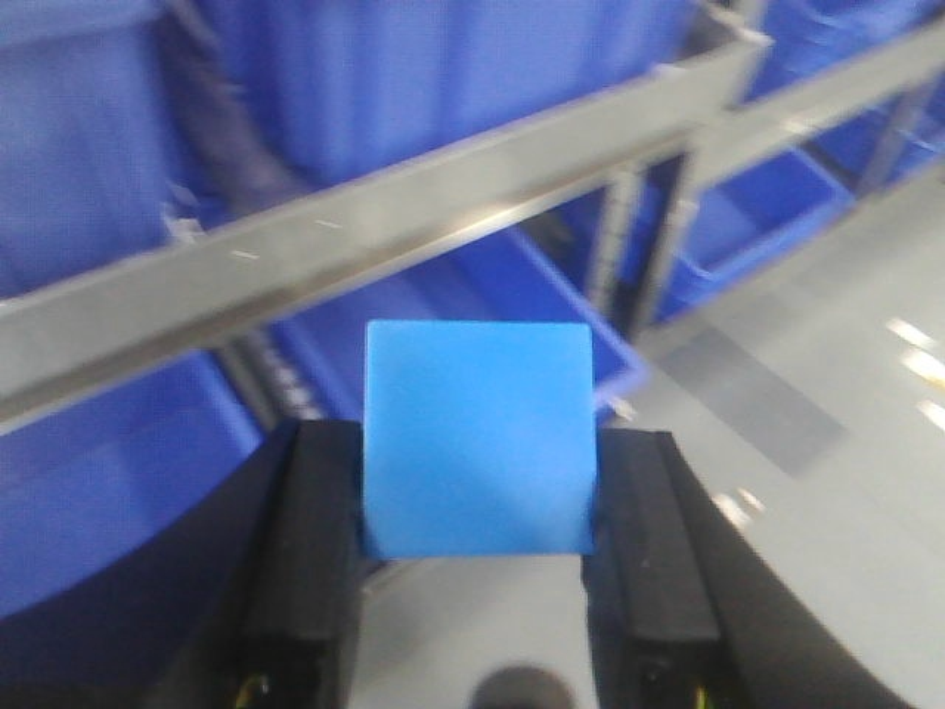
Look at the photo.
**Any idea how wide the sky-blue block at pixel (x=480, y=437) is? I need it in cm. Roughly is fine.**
Something like 4 centimetres.

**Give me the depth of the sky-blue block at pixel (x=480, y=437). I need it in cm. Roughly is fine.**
The sky-blue block at pixel (x=480, y=437) sits about 12 centimetres away.

